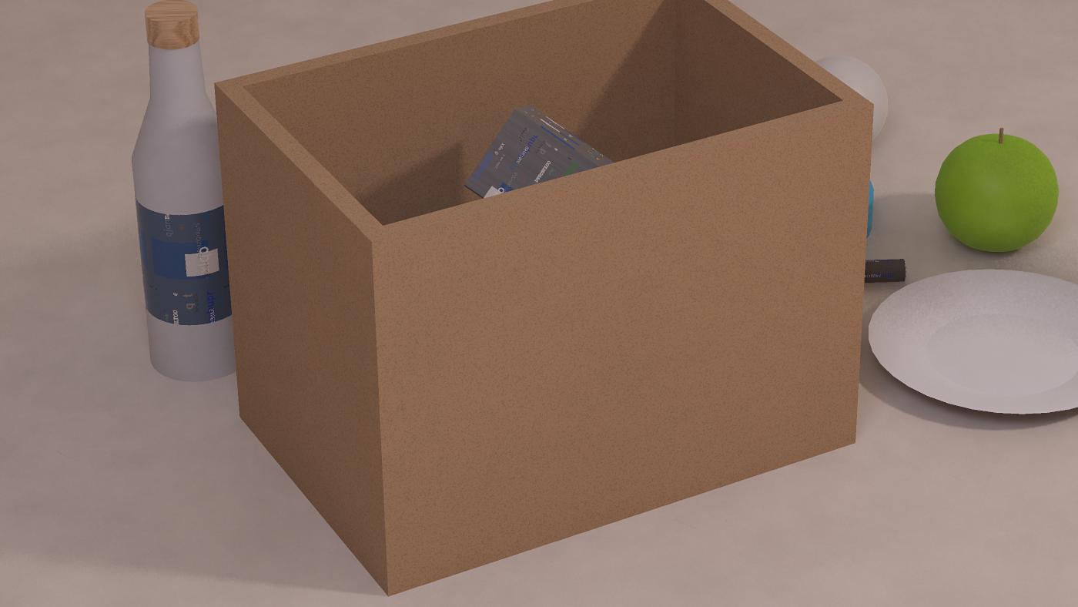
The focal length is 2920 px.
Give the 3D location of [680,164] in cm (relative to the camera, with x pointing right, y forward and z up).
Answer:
(7.4, 152.9, 7.3)

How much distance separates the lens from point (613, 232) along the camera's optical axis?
1.53 m

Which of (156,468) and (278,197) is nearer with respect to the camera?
(278,197)

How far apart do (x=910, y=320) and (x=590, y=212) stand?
340mm

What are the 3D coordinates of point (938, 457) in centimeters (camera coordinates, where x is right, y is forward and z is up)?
(22.9, 167.6, -8.8)

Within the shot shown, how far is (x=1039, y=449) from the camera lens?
5.518 ft

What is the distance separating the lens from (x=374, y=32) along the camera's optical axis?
215.7cm

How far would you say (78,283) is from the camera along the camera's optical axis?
6.080ft

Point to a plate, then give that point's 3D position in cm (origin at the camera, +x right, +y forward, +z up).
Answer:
[983, 340], at (27.0, 177.6, -2.2)

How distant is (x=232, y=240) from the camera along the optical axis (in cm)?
164.7

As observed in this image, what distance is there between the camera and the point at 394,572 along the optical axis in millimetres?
1563

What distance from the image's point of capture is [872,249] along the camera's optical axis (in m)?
1.88

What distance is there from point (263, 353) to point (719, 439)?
0.26 m

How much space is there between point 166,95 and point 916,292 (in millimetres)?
480

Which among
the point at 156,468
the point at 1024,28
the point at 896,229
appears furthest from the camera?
the point at 1024,28

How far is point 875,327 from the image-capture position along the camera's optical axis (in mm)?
1770

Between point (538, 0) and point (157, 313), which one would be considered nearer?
point (157, 313)

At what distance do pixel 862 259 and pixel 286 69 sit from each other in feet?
1.10
